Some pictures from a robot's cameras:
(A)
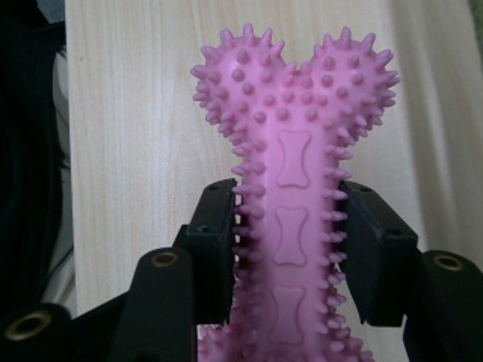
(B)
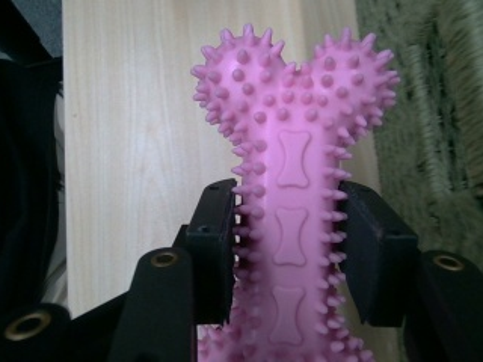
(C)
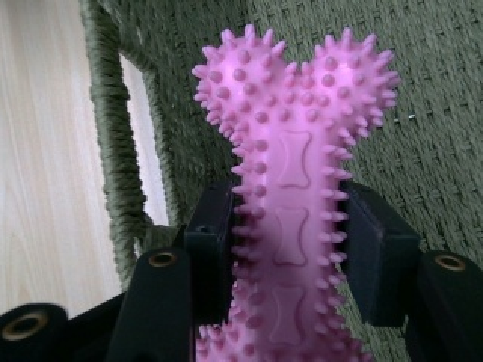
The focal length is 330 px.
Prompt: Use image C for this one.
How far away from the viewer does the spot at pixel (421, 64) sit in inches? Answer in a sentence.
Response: The spot at pixel (421, 64) appears at a camera distance of 8.0 inches.

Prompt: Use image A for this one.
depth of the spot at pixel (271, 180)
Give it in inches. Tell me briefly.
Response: The depth of the spot at pixel (271, 180) is 2.9 inches.

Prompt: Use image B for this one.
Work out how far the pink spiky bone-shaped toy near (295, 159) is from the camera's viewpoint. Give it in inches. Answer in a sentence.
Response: The camera is separated from the pink spiky bone-shaped toy near (295, 159) by 2.9 inches.

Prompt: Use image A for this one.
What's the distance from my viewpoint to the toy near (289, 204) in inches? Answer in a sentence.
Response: The range from the camera to the toy near (289, 204) is 2.9 inches.

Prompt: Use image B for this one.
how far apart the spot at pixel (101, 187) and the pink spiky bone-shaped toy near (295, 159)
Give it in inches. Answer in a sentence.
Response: The real-world distance between the spot at pixel (101, 187) and the pink spiky bone-shaped toy near (295, 159) is approximately 8.4 inches.

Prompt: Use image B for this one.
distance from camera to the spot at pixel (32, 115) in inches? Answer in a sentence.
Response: Looking through the camera, the spot at pixel (32, 115) is about 13.7 inches away.

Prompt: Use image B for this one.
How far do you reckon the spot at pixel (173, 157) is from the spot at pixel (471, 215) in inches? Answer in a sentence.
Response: As the crow flies, the spot at pixel (173, 157) to the spot at pixel (471, 215) is 7.6 inches.

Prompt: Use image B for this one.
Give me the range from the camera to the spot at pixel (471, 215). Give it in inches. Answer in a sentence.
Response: The image puts the spot at pixel (471, 215) at a depth of 5.0 inches.

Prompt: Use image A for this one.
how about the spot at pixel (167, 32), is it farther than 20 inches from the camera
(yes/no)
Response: No

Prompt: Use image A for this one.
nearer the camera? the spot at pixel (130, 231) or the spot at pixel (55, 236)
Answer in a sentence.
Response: Of the spot at pixel (130, 231) and the spot at pixel (55, 236), the lower depth value goes to the spot at pixel (130, 231).

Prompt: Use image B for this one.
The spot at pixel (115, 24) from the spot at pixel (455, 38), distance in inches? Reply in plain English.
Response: Straight-line distance, the spot at pixel (115, 24) to the spot at pixel (455, 38): 9.9 inches.

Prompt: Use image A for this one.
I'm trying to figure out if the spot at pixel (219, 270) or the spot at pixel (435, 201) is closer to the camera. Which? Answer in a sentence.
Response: From the camera's viewpoint, the closer of the spot at pixel (219, 270) and the spot at pixel (435, 201) is the spot at pixel (219, 270).

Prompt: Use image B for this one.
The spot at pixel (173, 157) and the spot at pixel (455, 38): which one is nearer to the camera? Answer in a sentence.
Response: Weighing the spot at pixel (173, 157) against the spot at pixel (455, 38) for camera distance, the nearer is the spot at pixel (455, 38).

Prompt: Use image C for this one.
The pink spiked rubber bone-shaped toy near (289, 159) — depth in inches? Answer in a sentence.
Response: The pink spiked rubber bone-shaped toy near (289, 159) is at a depth of 2.9 inches.

